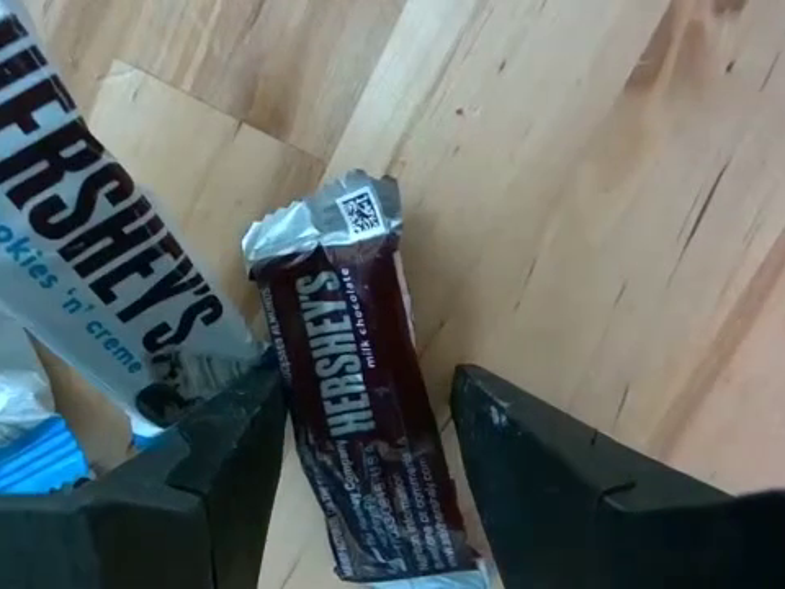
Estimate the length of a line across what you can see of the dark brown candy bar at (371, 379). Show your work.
Real size: about 2.2 cm
Opposite edges: (286, 398), (418, 369)
Size in pixels = sqrt((418 - 286)^2 + (398 - 369)^2) = 135 px
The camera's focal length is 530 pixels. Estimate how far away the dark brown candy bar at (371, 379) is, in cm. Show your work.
Depth = focal length * real size / size in pixels = 530 * 2.2 / 135 = 8.6 cm
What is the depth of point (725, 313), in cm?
9.3
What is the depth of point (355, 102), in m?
0.083
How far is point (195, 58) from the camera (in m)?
0.081
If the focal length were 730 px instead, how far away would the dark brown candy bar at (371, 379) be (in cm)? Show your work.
Depth = focal length * real size / size in pixels = 730 * 2.2 / 135 = 11.9 cm
